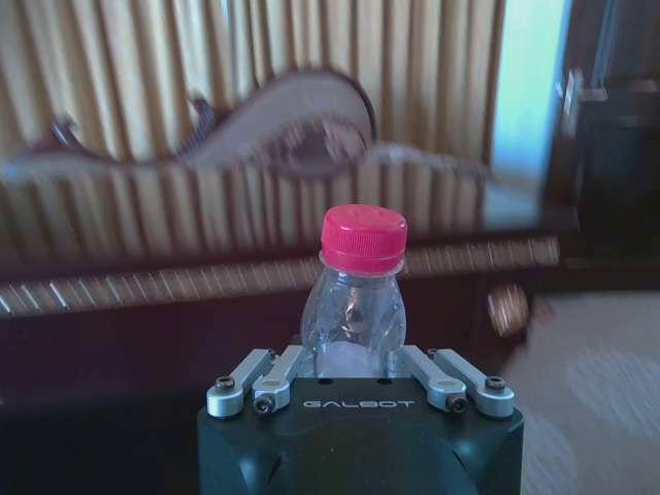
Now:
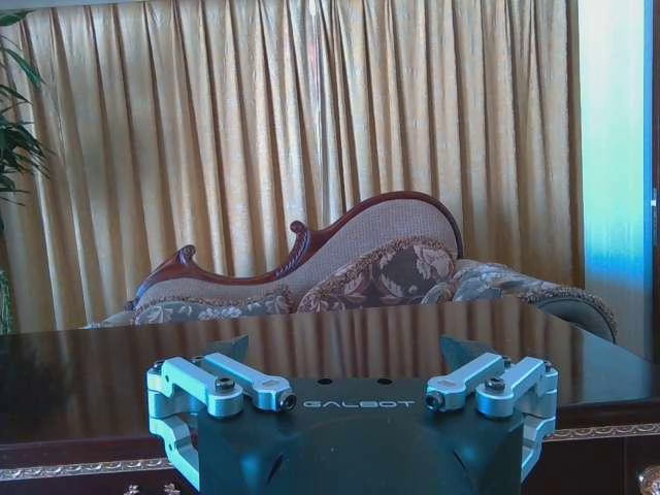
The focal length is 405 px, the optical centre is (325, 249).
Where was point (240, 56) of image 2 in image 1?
out of view
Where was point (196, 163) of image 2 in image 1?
[70, 16]
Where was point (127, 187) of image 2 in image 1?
out of view
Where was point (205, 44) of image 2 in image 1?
out of view
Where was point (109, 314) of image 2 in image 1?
out of view
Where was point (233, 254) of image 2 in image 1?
[127, 131]
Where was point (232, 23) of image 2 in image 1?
out of view
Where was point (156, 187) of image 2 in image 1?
[18, 44]
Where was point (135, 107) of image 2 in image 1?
out of view
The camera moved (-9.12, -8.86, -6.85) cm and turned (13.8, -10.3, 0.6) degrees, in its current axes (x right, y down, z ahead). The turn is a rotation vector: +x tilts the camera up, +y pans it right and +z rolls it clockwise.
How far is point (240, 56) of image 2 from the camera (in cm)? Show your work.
Same point in image 1: out of view, so can't triangulate
Depth by eye ≈ 245.1 cm
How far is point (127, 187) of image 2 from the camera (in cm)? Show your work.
Same point in image 1: out of view, so can't triangulate
Depth by eye ≈ 252.0 cm
